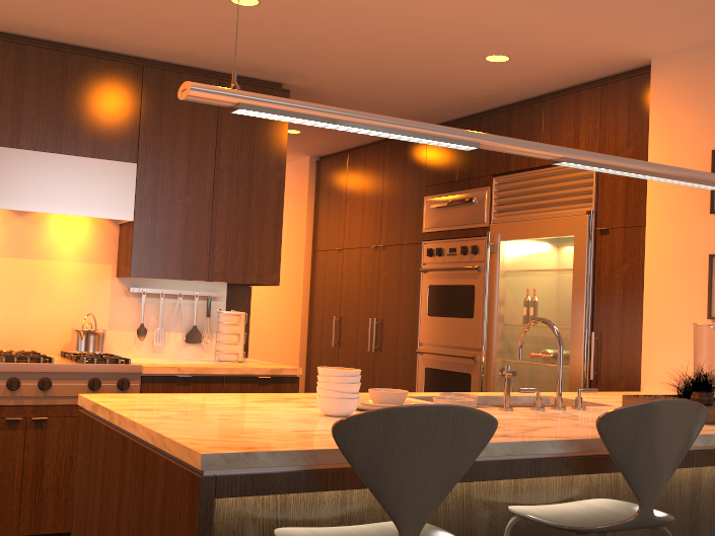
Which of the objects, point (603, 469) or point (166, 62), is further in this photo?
point (166, 62)

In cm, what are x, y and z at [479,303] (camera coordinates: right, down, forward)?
(77, 23, 570)

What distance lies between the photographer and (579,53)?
449 centimetres

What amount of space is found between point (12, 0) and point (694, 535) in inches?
144

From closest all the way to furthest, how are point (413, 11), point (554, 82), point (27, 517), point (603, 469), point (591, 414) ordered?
point (603, 469) → point (591, 414) → point (413, 11) → point (27, 517) → point (554, 82)

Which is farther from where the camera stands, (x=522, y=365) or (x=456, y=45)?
(x=522, y=365)

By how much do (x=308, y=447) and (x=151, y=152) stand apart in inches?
126

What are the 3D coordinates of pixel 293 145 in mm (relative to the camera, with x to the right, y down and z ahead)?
(-529, -1018, 7467)

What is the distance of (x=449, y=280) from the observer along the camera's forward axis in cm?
600

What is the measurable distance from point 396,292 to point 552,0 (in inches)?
125

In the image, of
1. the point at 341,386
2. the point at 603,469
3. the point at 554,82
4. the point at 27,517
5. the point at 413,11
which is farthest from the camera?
the point at 554,82

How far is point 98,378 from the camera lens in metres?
4.48

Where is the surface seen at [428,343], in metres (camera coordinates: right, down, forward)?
(0.49, 0.53, 6.21)

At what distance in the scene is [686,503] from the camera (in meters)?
3.17

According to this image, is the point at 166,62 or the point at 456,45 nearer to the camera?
the point at 456,45

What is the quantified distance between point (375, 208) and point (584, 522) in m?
4.56

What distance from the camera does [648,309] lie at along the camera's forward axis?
4.43 meters

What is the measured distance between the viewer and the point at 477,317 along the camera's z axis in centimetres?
571

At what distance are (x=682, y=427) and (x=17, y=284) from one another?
370 cm

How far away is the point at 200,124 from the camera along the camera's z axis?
16.8ft

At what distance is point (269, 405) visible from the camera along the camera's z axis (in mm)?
3023

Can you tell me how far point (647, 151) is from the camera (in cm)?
455

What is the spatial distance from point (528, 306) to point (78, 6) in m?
2.93
